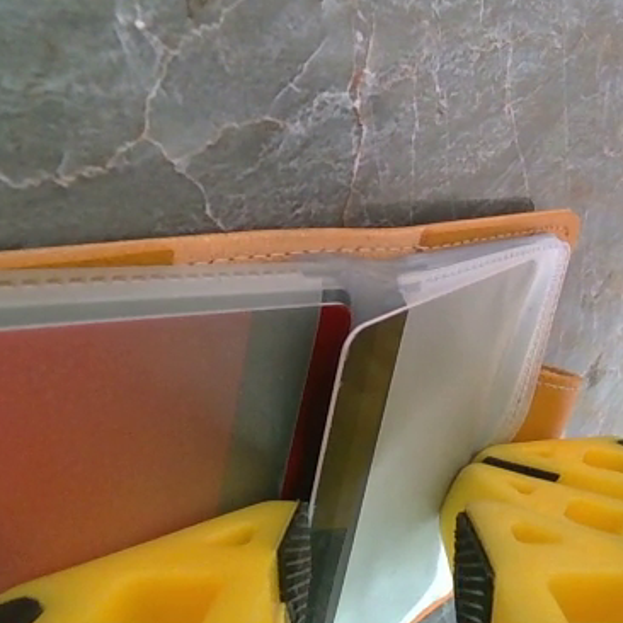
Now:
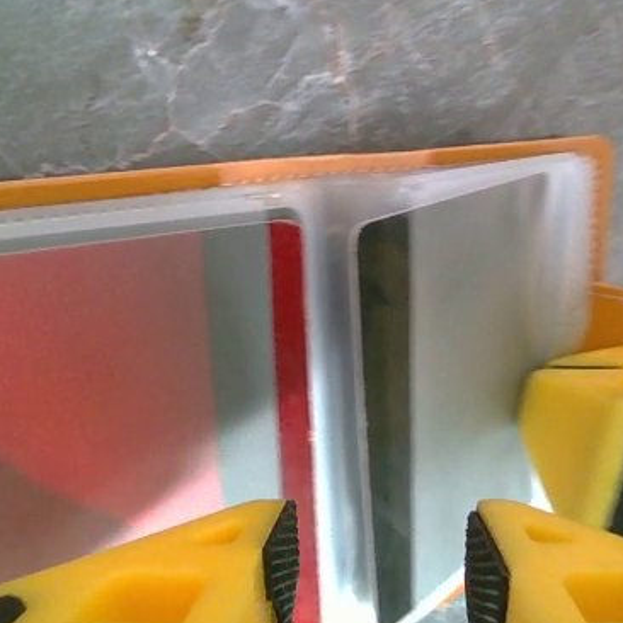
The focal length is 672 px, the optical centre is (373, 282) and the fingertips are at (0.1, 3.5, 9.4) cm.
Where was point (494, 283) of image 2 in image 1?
[466, 369]
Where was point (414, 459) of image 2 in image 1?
[350, 548]
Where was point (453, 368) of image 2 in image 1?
[407, 464]
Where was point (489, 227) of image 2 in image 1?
[477, 315]
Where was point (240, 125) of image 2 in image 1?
[233, 144]
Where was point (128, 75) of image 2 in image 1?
[99, 50]
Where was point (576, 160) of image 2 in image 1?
[558, 247]
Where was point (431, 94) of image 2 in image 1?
[441, 137]
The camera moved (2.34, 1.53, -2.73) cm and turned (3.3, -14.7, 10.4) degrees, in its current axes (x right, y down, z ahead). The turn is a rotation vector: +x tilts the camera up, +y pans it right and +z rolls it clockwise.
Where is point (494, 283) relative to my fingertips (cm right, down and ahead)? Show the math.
In image 1: (466, 369)
Lens distortion: small
Corrected for the turn = (466, 369) rotated by (-3.3, 14.7, -10.4) degrees = (673, 380)
Parallax in x = 673 - 494 = 179 px
Pixels from centre = 673 - 373 = 300 px
Depth = (focal length * move right - pixels from centre * move ahead) / parallax = (672 * 2.34 - 300 * (-2.73)) / 179 = (1572.48 - (-819)) / 179 = 2391.48 / 179 = 13.4 cm
Right of the camera = (x - centre x) * depth / focal length = (494 - 373) * 13.4 / 672 = 2.4 cm
Down from the camera = (y - centre y) * depth / focal length = (283 - 282) * 13.4 / 672 = 0.0 cm
From the fingertips = (right, down, depth) - fingertips = (2.4, 0.0, 13.4) - (0.1, 3.5, 9.4) = (2.3, -3.5, 4.0) cm
Would closing now pinch that exact spot? no
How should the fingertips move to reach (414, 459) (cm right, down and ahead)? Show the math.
In image 1: (350, 548)
Lens distortion: small
Corrected for the turn = (350, 548) rotated by (-3.3, 14.7, -10.4) degrees = (582, 588)
Parallax in x = 582 - 414 = 168 px
Pixels from centre = 582 - 373 = 209 px
Depth = (focal length * move right - pixels from centre * move ahead) / parallax = (672 * 2.34 - 209 * (-2.73)) / 168 = (1572.48 - (-570.57)) / 168 = 2143.05 / 168 = 12.8 cm
Right of the camera = (x - centre x) * depth / focal length = (414 - 373) * 12.8 / 672 = 0.8 cm
Down from the camera = (y - centre y) * depth / focal length = (459 - 282) * 12.8 / 672 = 3.4 cm
From the fingertips = (right, down, depth) - fingertips = (0.8, 3.4, 12.8) - (0.1, 3.5, 9.4) = (0.7, -0.1, 3.4) cm
Would closing now pinch that exact spot? no
